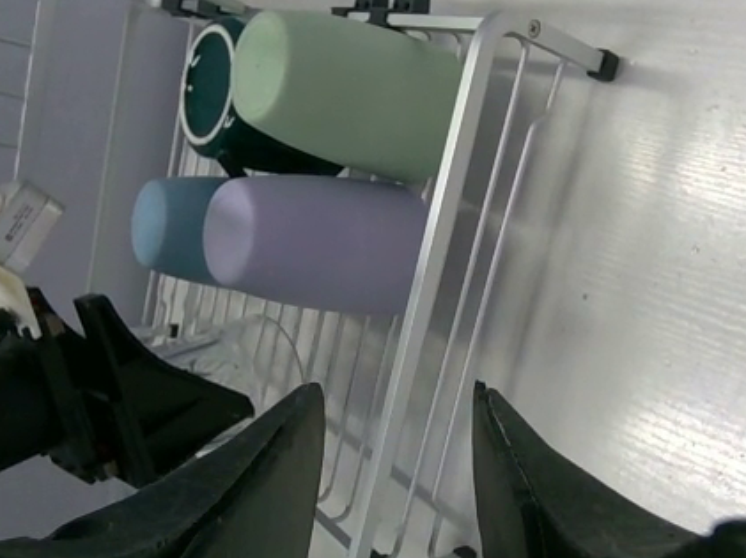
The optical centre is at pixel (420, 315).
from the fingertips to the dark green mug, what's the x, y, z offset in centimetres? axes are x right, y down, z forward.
[-10.7, -12.0, 23.8]
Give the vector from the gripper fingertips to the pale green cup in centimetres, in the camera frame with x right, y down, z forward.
[-2.6, -12.4, 18.0]
